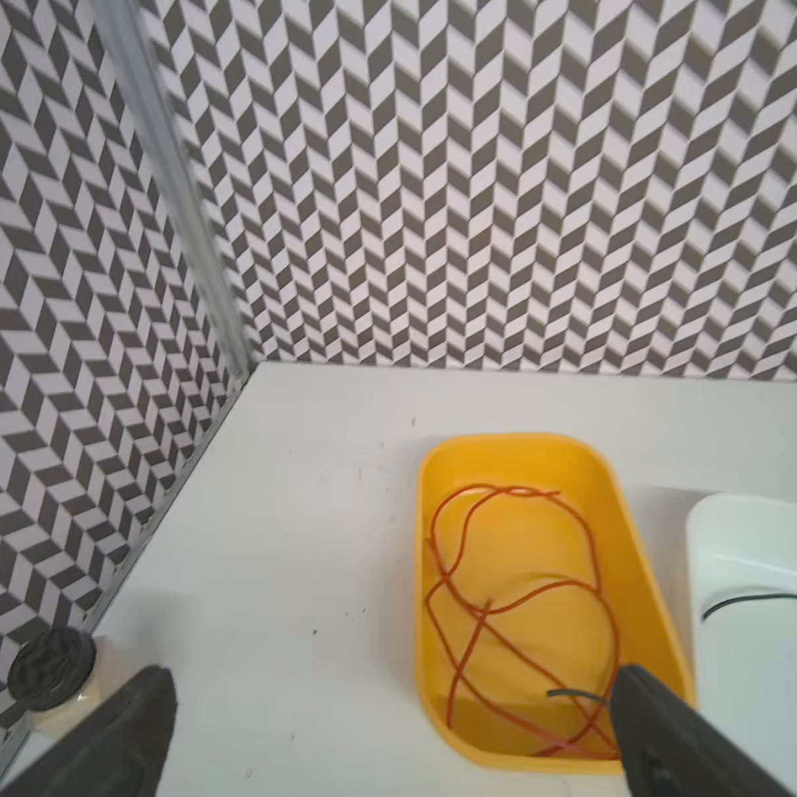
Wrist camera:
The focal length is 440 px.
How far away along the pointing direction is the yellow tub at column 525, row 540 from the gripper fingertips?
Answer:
26.1 cm.
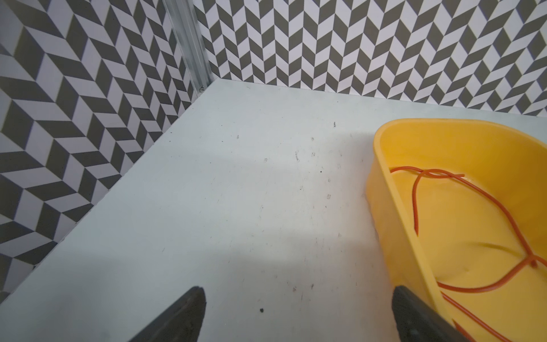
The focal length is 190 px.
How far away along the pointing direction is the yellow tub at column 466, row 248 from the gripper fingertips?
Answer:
9.3 cm.
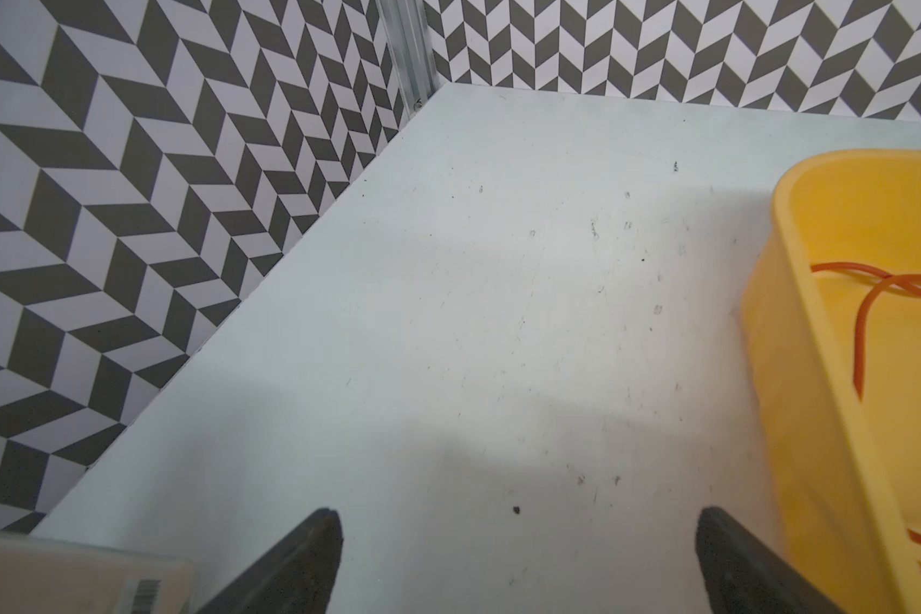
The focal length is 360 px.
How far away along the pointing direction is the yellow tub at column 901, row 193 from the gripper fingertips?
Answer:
13.9 cm.
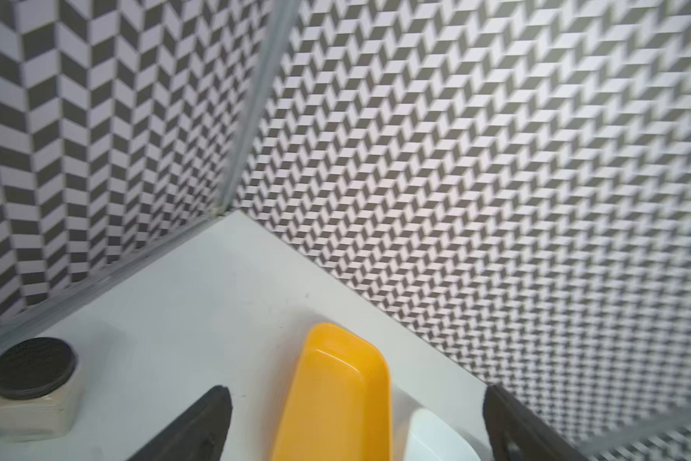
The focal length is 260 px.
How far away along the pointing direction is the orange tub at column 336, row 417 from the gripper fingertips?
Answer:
20.2 cm.
